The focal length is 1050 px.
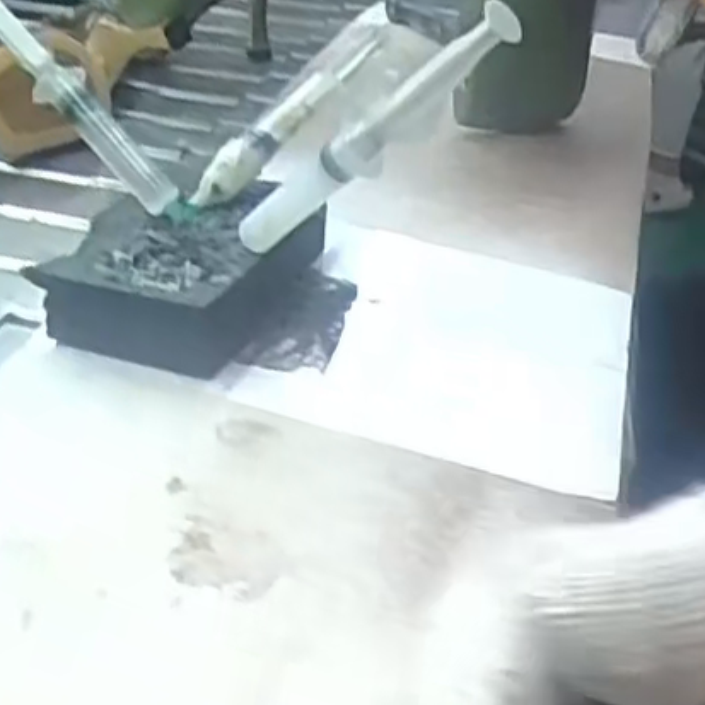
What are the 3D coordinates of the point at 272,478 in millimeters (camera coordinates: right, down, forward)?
(-29, 45, 377)

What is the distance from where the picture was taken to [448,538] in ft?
1.174

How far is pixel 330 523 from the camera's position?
35.8 cm

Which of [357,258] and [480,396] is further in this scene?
[480,396]

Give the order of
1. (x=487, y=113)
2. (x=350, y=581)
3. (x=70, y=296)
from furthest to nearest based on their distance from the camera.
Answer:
(x=487, y=113)
(x=70, y=296)
(x=350, y=581)

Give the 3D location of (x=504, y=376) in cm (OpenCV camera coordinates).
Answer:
(9.2, 1.4, 63.3)

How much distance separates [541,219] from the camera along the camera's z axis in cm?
58.6

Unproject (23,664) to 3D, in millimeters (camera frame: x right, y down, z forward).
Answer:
(-94, 90, 301)

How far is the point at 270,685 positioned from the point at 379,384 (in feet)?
1.309

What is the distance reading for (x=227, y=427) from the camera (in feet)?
1.324

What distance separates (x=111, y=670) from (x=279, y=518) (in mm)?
82

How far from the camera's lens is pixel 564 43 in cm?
70.3

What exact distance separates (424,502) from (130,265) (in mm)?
167

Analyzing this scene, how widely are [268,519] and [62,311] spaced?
144 millimetres

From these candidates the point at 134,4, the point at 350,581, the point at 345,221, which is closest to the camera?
the point at 350,581

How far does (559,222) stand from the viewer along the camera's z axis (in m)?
0.583

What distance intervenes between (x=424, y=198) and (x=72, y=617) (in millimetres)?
349

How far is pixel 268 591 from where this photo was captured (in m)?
0.332

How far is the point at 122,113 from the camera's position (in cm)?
85.4

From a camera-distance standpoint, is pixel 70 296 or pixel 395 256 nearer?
pixel 70 296

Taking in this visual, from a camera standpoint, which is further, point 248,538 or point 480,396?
point 480,396

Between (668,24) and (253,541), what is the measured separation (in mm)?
531

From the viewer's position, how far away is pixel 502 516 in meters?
0.370
